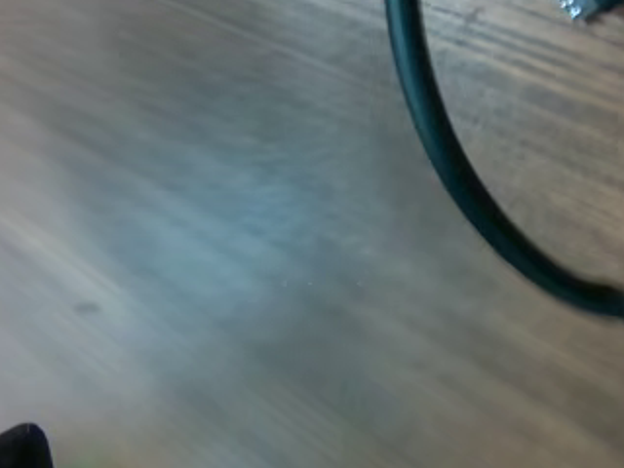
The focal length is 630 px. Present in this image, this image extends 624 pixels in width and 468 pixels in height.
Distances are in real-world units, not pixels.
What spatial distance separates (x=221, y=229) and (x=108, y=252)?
0.065m

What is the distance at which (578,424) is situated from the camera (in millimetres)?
166

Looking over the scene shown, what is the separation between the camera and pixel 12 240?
302mm

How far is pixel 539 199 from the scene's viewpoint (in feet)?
0.512

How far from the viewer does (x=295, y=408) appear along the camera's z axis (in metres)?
0.226

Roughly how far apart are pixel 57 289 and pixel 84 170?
6.5 centimetres

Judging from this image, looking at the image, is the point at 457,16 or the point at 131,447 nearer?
the point at 457,16

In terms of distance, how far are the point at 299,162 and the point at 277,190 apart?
0.013 metres

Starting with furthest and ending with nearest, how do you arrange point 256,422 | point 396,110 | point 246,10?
point 256,422, point 246,10, point 396,110

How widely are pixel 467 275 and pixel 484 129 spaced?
41mm

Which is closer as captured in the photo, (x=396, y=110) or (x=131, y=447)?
(x=396, y=110)

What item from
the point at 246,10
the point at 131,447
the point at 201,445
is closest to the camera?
the point at 246,10

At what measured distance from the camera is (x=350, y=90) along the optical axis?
17.9cm

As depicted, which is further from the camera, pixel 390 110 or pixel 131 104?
pixel 131 104

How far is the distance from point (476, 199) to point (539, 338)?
7.9 cm

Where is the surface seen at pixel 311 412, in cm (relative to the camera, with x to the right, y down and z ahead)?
(0.0, 6.2, 22.2)

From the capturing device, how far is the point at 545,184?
0.154 m

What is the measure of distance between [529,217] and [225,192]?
0.103 metres

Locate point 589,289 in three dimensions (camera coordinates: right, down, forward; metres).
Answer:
(0.046, 0.009, 0.102)

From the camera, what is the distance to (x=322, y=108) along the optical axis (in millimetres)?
186

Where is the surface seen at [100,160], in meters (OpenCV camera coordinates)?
(-0.081, -0.028, 0.251)

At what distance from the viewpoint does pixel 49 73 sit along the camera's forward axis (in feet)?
0.830

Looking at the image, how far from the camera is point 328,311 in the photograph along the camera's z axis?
20.5 cm
